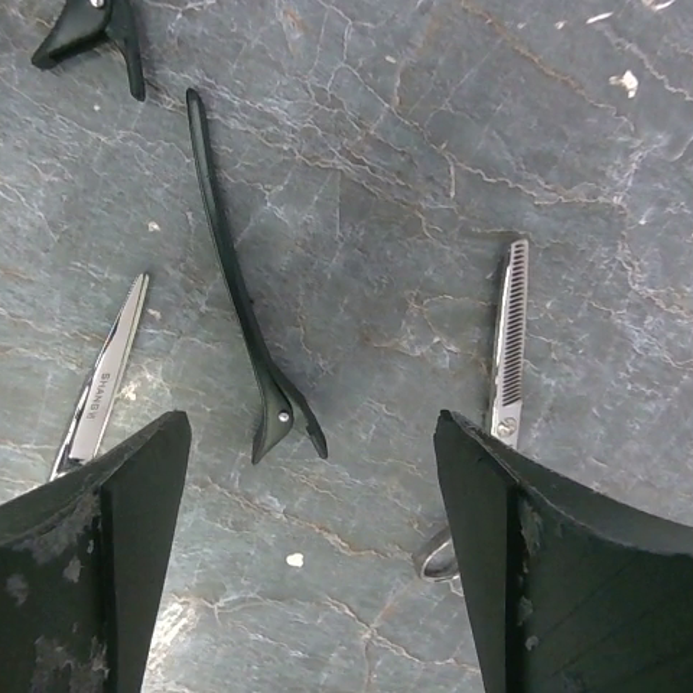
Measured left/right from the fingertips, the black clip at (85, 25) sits 5.5 centimeters left.
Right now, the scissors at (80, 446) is 8.3 centimeters from the gripper tips.
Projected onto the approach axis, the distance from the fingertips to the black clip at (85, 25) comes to 6.9 centimeters.
